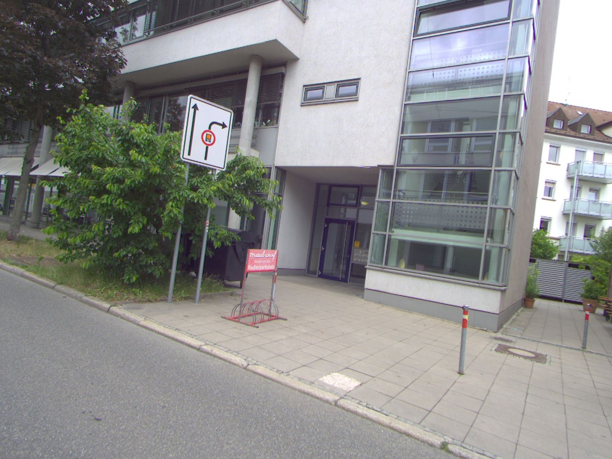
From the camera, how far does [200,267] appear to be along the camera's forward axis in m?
9.41

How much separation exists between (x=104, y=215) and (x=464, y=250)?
362 inches

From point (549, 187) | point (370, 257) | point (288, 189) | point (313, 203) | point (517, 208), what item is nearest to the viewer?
point (517, 208)

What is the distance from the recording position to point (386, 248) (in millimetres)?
10159

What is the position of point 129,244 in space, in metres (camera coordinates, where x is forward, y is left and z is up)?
(7.95, 3.67, -0.31)

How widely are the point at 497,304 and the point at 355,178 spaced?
6.12m

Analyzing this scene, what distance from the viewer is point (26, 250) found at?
1054 cm

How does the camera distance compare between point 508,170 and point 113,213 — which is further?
point 508,170

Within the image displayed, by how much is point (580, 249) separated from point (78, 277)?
36152 mm

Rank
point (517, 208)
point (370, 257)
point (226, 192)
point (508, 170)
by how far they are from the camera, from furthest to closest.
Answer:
point (370, 257)
point (517, 208)
point (508, 170)
point (226, 192)

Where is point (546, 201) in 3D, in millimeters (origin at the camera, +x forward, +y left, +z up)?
(32654, -21170, 2364)

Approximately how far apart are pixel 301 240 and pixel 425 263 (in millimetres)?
4657

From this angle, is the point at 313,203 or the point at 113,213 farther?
the point at 313,203

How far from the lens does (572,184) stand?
32.8m

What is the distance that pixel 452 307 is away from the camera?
360 inches

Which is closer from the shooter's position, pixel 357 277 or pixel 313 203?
pixel 313 203

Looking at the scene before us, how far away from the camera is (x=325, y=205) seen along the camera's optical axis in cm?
1569

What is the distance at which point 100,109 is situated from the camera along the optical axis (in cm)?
753

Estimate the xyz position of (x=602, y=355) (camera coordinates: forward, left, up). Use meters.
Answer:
(7.56, -6.12, -2.49)

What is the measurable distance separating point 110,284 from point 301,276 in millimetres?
7797

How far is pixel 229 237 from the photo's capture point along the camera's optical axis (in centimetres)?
841

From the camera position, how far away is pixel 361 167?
1093cm

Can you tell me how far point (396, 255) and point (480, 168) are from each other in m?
3.35
